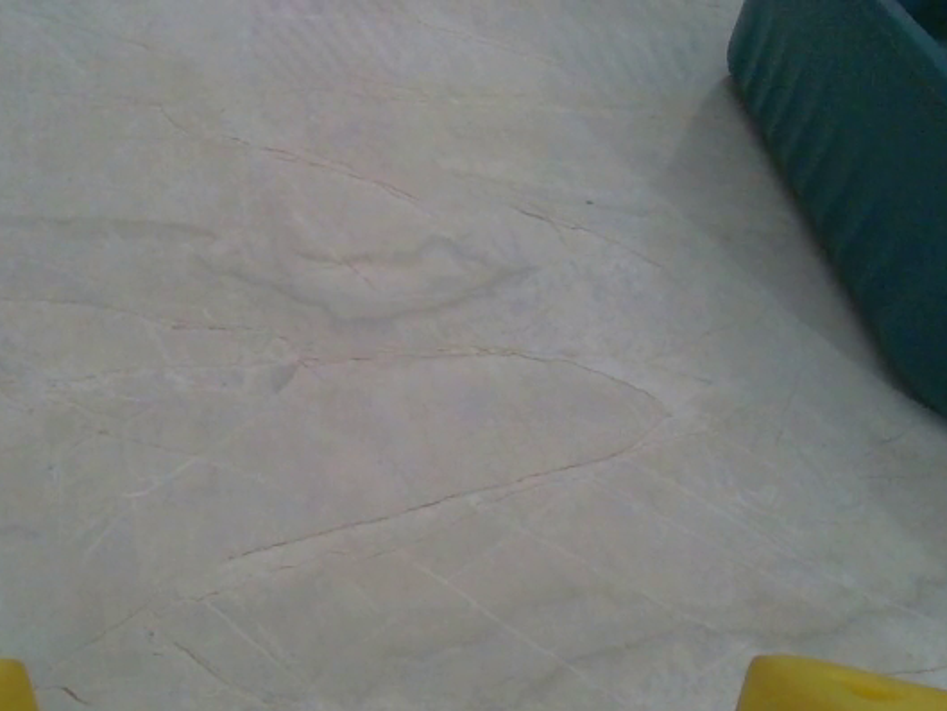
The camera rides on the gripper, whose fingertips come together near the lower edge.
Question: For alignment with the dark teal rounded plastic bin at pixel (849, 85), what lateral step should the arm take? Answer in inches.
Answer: right: 5.3

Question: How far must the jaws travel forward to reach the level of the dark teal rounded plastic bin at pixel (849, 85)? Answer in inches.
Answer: 6.2

